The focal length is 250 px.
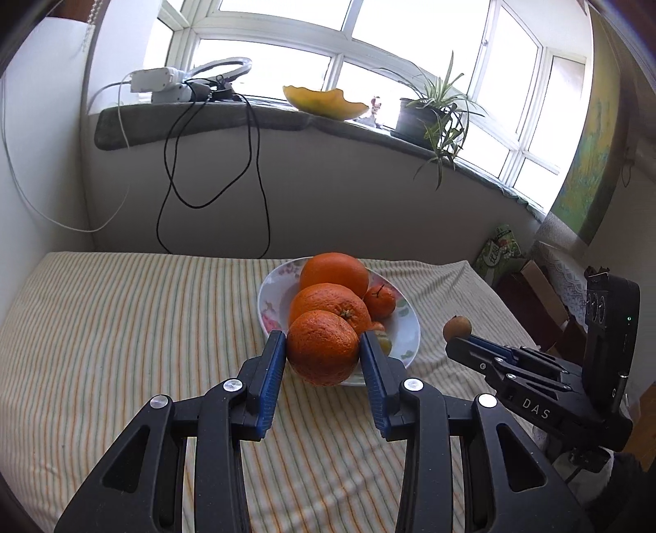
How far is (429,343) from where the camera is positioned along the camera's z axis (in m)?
0.290

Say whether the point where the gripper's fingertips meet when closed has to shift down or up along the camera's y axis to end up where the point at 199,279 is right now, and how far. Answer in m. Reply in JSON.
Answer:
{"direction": "up", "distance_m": 0.027}

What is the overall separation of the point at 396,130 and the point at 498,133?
1417 mm

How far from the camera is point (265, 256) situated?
56.9cm

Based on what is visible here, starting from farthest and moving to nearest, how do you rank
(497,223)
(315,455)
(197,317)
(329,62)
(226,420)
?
(329,62), (497,223), (197,317), (315,455), (226,420)

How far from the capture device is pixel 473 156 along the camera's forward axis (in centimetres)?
135.0

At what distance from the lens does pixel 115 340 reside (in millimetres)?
180

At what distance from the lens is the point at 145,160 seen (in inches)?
13.37

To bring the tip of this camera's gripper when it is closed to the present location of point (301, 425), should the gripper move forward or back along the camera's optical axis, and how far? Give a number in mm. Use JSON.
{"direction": "forward", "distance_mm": 49}

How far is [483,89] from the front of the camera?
3.423ft

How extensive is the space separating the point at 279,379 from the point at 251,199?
436 mm

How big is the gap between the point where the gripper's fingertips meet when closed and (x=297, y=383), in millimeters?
107

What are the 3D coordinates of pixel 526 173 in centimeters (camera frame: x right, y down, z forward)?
(162.0, -79.4, 141.2)

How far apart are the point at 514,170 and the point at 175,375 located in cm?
227.9

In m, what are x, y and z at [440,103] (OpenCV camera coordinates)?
(0.283, -0.411, 0.462)

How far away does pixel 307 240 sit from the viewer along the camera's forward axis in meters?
0.573

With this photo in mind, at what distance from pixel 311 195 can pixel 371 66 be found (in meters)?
0.963

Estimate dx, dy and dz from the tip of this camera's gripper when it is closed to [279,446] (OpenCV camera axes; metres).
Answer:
(-0.034, 0.100, 0.029)

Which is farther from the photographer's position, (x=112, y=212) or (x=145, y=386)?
(x=112, y=212)

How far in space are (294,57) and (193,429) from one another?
1.293 m

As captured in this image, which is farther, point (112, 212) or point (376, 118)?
point (376, 118)

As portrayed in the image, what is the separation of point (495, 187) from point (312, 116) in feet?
1.951

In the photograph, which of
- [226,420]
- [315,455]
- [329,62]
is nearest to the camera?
[226,420]

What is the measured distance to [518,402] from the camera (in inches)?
4.05

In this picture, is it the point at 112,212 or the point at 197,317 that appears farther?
the point at 112,212

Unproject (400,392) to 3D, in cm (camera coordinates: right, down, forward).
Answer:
(2.6, 4.0, 7.5)

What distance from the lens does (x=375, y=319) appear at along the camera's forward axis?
27.6cm
